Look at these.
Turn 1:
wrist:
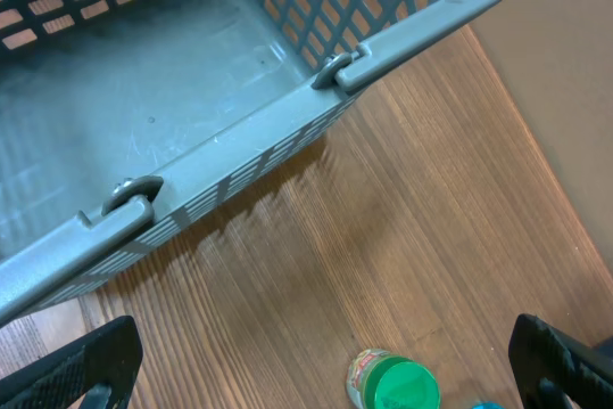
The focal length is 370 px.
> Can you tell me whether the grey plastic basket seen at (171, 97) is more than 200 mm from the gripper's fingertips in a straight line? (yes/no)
yes
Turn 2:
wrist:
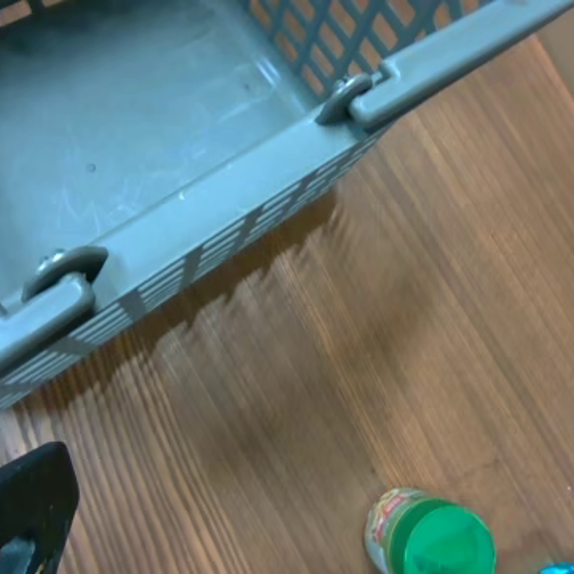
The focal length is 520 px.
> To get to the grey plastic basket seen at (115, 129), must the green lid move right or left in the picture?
left
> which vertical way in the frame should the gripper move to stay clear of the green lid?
up
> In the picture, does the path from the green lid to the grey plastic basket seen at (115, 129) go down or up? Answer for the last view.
up
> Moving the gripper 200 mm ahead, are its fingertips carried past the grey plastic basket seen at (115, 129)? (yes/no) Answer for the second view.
no
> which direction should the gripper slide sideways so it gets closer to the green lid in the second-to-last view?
right
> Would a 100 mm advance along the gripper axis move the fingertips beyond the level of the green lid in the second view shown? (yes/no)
no
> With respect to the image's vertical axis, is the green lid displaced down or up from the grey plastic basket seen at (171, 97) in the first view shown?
down
